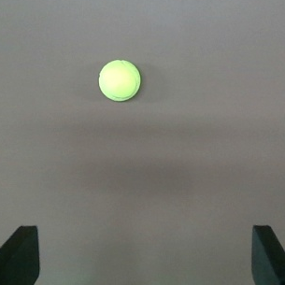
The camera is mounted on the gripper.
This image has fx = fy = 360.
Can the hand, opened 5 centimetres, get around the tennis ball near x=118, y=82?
nope
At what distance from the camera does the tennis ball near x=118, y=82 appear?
It's 56.4 centimetres away.
